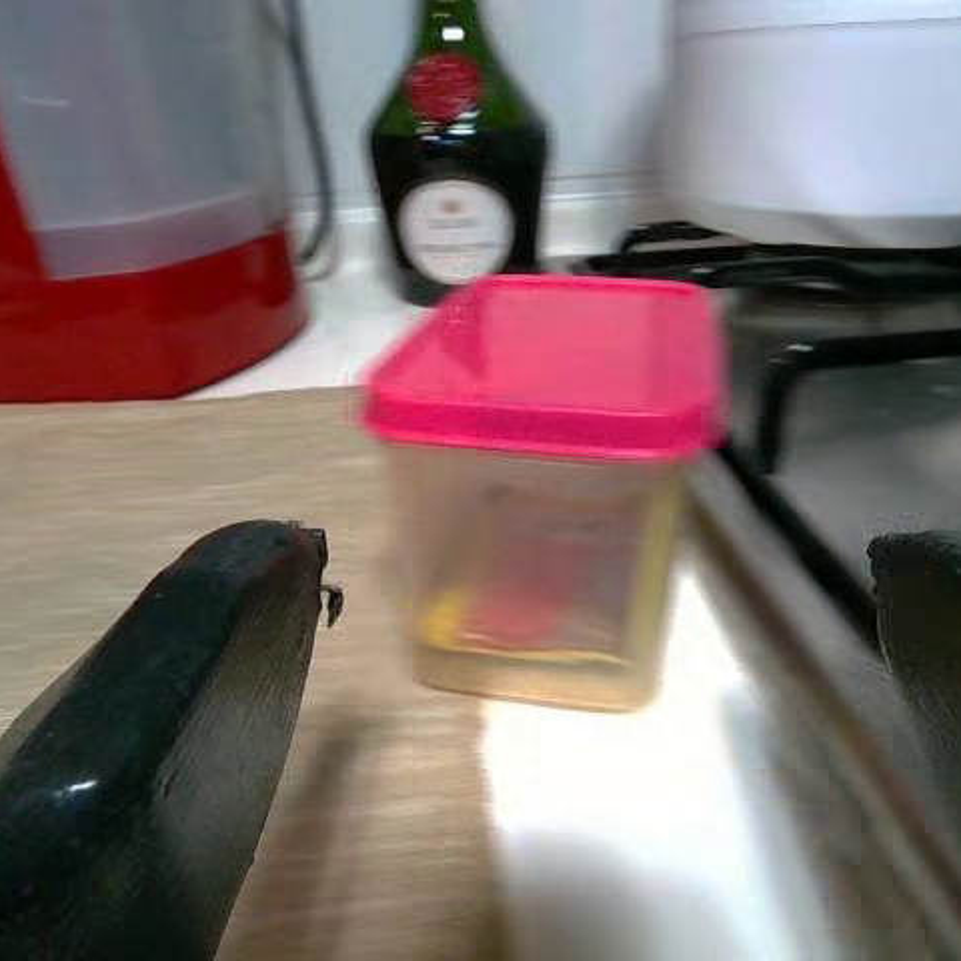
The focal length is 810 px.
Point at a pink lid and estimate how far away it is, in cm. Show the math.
Location: (631, 369)
Opposite edges: (388, 357), (724, 375)
Size in pixels = sqrt((724 - 388)^2 + (375 - 357)^2) = 336 px
Actual size: about 6.3 cm
Distance = focal length * actual size / size in pixels = 810 * 6.3 / 336 = 15.2 cm
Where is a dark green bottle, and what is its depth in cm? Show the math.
Location: (457, 135)
Opposite edges: (374, 164), (542, 126)
Size in pixels = sqrt((542 - 374)^2 + (164 - 126)^2) = 172 px
Actual size: about 8.9 cm
Distance = focal length * actual size / size in pixels = 810 * 8.9 / 172 = 41.9 cm
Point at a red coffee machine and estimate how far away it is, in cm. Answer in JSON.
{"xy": [93, 239], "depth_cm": 30.6}
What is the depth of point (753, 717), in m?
0.154
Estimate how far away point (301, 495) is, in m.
0.241
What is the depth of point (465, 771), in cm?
14.2
